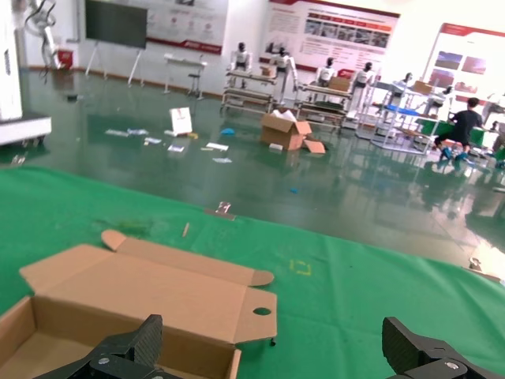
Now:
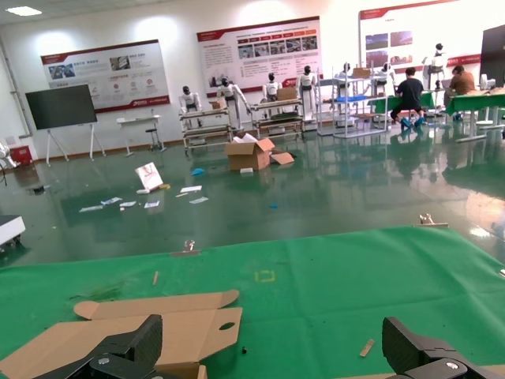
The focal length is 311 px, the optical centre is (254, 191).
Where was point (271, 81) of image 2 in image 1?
[327, 66]
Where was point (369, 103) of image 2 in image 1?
[418, 121]
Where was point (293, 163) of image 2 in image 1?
[323, 154]
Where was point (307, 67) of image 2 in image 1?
[369, 64]
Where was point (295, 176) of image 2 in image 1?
[318, 168]
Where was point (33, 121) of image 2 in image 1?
[84, 29]
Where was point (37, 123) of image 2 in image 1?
[88, 32]
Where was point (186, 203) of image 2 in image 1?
[208, 158]
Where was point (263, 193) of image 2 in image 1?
[284, 174]
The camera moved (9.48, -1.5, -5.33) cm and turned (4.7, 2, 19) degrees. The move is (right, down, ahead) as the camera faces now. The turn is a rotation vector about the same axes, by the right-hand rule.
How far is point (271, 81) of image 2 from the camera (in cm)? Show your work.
Same point in image 1: (327, 66)
Lens distortion: small
With the camera's turn undone = (327, 66) rotated by (-4.7, -2, -19) degrees = (275, 81)
Disparity in x = 275 - 271 = 4 px, too small to triangulate
Depth ~ 679.3 cm
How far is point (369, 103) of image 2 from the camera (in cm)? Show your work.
Same point in image 1: (418, 121)
Lens distortion: small
With the camera's turn undone = (418, 121) rotated by (-4.7, -2, -19) degrees = (375, 102)
Disparity in x = 375 - 369 = 6 px, too small to triangulate
Depth ~ 612.2 cm
